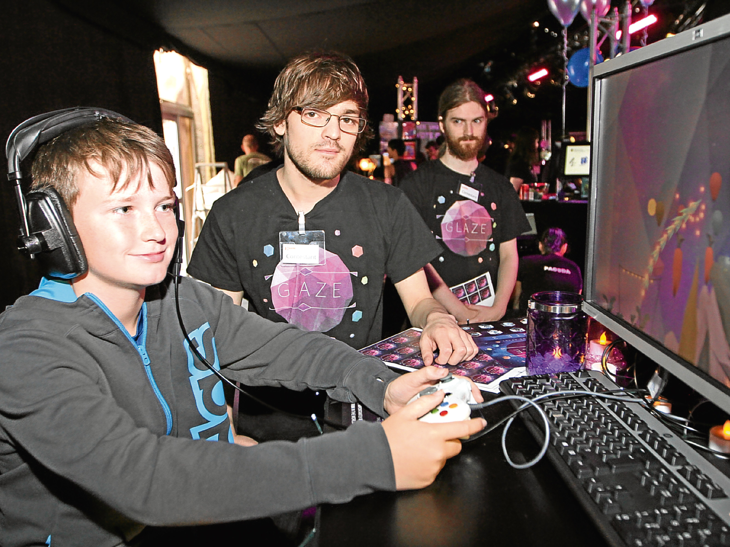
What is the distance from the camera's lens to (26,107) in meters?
3.03

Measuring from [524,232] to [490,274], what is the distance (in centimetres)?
32

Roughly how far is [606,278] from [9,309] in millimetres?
1138

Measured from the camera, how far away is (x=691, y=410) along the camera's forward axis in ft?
2.81

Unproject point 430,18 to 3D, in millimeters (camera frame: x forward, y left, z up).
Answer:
(6959, -932, 3624)

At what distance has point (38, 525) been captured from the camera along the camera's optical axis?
858 mm

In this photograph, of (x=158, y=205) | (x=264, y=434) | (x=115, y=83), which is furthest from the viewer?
(x=115, y=83)

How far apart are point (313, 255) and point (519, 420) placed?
0.89 meters

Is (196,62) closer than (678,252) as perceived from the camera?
No

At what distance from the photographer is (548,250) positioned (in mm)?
3372

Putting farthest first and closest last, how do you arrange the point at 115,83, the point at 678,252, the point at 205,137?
the point at 205,137 > the point at 115,83 > the point at 678,252

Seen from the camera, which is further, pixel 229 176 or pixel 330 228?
pixel 229 176

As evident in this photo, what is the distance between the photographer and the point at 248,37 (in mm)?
6263

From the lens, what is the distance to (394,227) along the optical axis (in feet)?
5.49

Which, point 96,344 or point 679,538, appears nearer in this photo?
point 679,538

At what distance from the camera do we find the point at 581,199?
4.74 m

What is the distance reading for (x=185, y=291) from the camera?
1152mm

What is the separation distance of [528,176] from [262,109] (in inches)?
198

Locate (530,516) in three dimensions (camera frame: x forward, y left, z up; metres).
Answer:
(0.62, -0.21, -0.31)

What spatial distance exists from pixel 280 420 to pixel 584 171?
4.30 metres

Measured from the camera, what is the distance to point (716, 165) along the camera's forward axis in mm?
681

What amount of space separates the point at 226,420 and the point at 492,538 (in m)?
0.78

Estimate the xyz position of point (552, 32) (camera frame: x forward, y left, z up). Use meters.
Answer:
(8.47, -3.27, 4.19)
